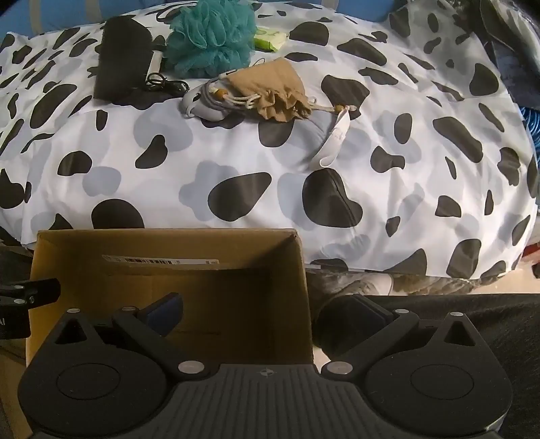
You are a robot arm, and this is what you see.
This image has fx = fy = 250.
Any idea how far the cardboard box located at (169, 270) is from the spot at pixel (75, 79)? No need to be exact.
37 cm.

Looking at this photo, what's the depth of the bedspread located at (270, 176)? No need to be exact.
25 cm.

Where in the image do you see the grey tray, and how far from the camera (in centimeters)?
Can't see any grey tray.

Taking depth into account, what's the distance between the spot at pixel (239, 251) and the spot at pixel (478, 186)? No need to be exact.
34 cm.

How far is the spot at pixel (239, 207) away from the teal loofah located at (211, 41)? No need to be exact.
20 cm.

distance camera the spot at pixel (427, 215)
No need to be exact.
26 cm.

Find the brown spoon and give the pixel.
No brown spoon in view.

